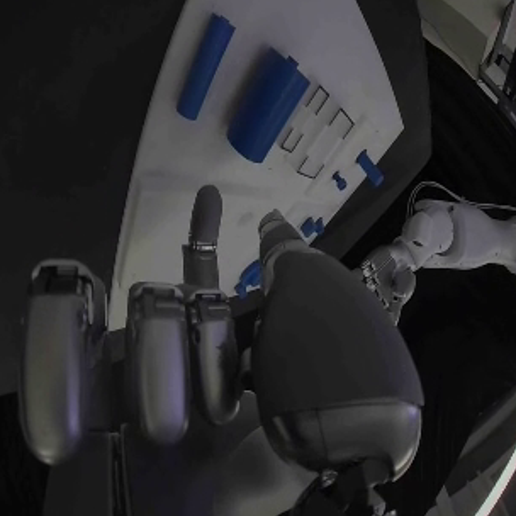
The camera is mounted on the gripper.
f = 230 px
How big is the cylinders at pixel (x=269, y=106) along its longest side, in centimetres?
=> 6.1 cm
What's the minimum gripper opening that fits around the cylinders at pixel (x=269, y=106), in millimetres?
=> 33 mm
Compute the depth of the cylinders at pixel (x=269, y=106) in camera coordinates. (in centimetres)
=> 13.2 cm
